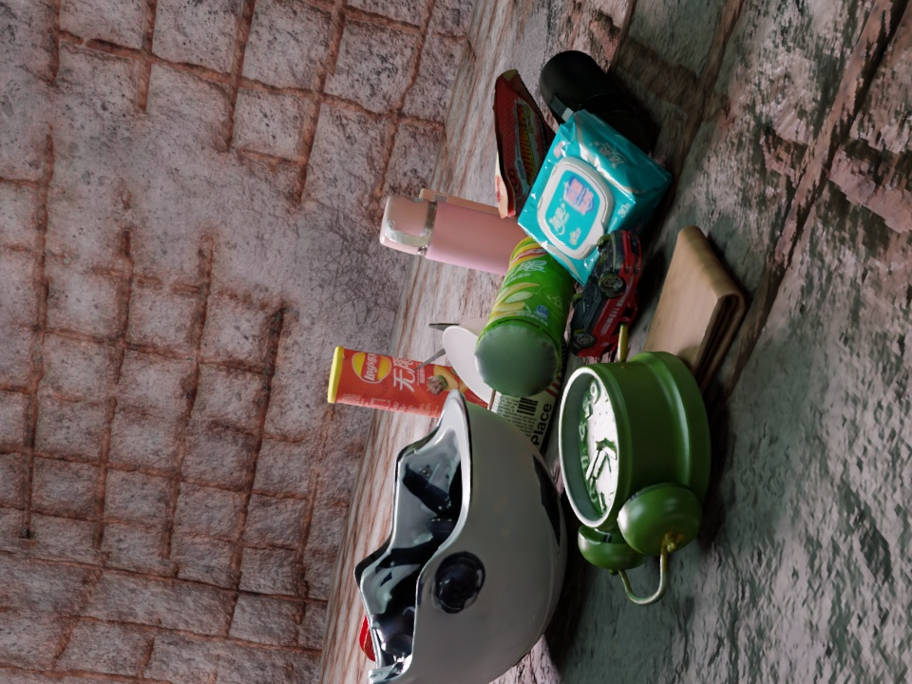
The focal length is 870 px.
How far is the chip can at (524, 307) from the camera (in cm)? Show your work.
Edge pixels: (556, 260), (502, 394)
Actual size across the view ≈ 13.0 cm
Apparent size = √((556 − 502)² + (394 − 260)²) = 144 px
Distance from the camera = focal length × actual size ÷ apparent size = 870 × 13.0 ÷ 144 = 78.5 cm
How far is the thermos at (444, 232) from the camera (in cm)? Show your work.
Edge pixels: (384, 204), (522, 240)
Actual size across the view ≈ 15.8 cm
Apparent size = √((522 − 384)² + (240 − 204)²) = 143 px
Distance from the camera = focal length × actual size ÷ apparent size = 870 × 15.8 ÷ 143 = 96.1 cm
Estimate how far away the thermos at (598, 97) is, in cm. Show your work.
Edge pixels: (551, 57), (648, 152)
Actual size across the view ≈ 12.9 cm
Apparent size = √((648 − 551)² + (152 − 57)²) = 136 px
Distance from the camera = focal length × actual size ÷ apparent size = 870 × 12.9 ÷ 136 = 82.5 cm
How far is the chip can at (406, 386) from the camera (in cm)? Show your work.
Edge pixels: (328, 382), (486, 404)
Actual size across the view ≈ 20.0 cm
Apparent size = √((486 − 328)² + (404 − 382)²) = 160 px
Distance from the camera = focal length × actual size ÷ apparent size = 870 × 20.0 ÷ 160 = 108.8 cm
